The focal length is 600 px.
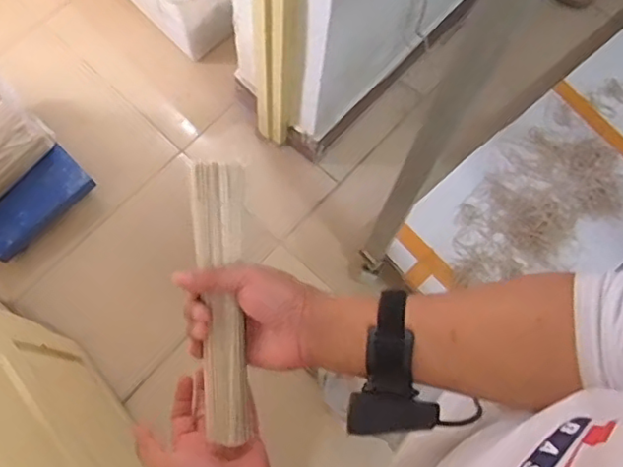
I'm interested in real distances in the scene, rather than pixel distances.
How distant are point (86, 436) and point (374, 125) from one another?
3.691 feet

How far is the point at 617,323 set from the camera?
40.3 cm

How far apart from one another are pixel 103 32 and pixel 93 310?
820 mm

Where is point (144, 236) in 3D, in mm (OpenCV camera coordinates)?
(-459, 8, 1623)

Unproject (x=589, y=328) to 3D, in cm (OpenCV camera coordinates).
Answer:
(18.9, 6.5, 41.9)

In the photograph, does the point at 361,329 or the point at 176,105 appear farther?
the point at 176,105

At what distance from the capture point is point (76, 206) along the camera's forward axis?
1.568 m

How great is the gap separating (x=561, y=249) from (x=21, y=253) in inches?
53.47

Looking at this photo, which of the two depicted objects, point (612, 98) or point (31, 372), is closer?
point (31, 372)

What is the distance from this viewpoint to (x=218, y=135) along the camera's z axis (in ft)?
5.567

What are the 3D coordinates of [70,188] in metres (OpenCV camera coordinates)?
(-0.625, -0.117, 1.525)

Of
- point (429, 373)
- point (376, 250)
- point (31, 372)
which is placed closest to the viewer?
point (429, 373)

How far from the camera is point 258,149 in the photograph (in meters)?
1.679

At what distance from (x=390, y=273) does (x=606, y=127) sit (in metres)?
0.711

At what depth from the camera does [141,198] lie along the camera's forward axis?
1.634 metres

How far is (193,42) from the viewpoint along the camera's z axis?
167.9 cm

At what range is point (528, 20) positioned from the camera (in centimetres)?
187.4

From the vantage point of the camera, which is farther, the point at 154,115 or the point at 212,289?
the point at 154,115

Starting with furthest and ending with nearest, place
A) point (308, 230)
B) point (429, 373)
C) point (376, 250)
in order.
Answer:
point (308, 230) > point (376, 250) > point (429, 373)

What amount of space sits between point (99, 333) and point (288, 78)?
0.817m

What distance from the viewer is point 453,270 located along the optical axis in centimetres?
148.4

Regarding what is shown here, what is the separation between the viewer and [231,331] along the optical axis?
0.527 m

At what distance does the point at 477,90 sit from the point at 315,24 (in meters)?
0.954
